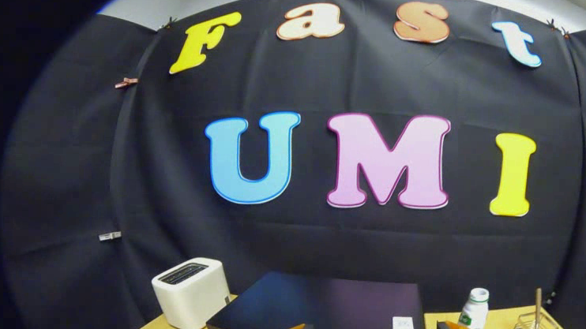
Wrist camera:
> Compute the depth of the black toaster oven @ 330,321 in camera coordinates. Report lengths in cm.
30.5 centimeters
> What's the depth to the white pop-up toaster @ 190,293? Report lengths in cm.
53.6 centimeters
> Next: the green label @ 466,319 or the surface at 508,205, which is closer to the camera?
the green label @ 466,319
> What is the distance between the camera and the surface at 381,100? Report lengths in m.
0.792 meters
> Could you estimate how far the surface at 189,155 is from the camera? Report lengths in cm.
95.9 centimeters
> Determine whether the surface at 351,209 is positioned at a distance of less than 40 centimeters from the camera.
nope
